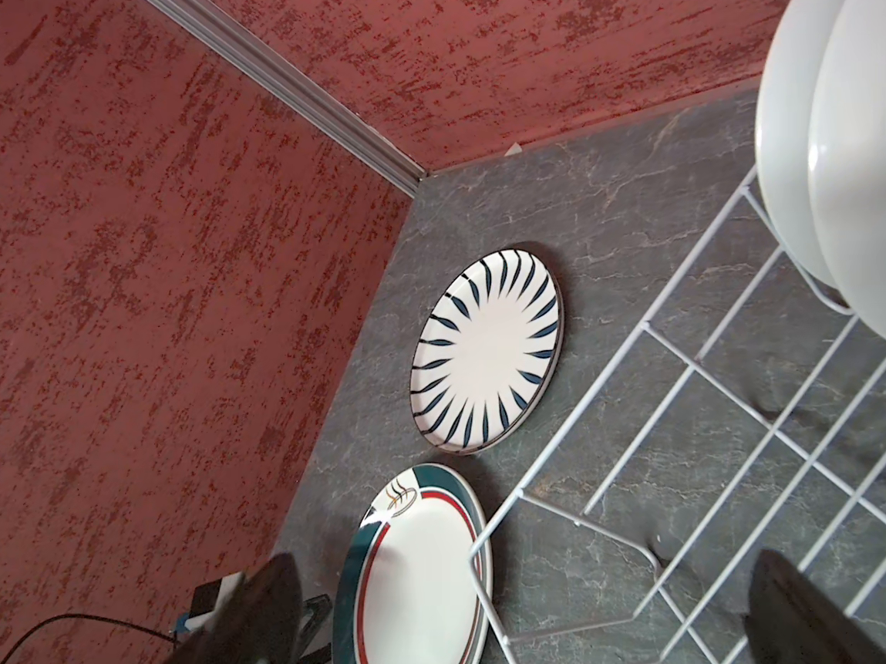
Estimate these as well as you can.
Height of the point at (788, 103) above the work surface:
150 mm
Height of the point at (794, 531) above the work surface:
0 mm
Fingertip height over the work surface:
260 mm
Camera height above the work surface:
340 mm
